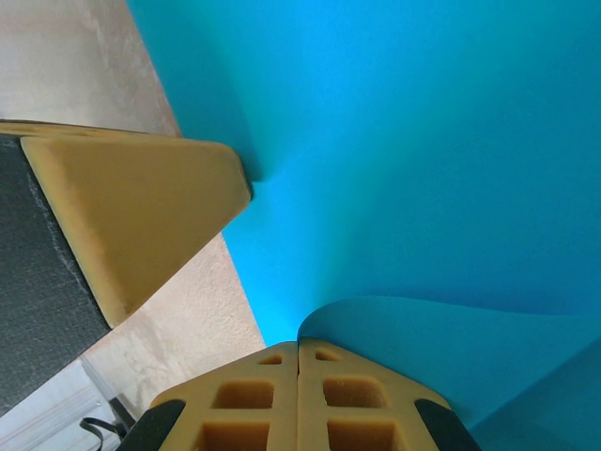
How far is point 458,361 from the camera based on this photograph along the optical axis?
2.53 inches

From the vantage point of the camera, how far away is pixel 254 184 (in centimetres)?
9.3

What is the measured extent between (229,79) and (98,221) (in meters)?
0.044

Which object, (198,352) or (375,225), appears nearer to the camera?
(375,225)

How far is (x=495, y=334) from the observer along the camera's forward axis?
0.059m

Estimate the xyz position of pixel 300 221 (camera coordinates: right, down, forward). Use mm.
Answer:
(0, 0, 85)

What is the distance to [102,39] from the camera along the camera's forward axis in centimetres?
12.4

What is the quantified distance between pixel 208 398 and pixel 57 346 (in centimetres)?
2.9

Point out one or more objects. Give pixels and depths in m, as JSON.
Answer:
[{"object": "sheet", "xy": [423, 141], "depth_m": 0.058}]

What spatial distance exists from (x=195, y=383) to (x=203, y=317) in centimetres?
8.7

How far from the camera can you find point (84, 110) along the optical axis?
0.162 m

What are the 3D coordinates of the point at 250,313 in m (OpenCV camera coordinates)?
(-0.016, 0.030, 0.123)

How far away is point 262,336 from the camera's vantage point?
12.0cm

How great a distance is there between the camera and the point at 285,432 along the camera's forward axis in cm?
5.5

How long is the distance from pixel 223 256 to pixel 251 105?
0.179 feet

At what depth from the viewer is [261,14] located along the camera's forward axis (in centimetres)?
7.1

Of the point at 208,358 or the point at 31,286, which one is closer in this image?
the point at 31,286

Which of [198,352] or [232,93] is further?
[198,352]
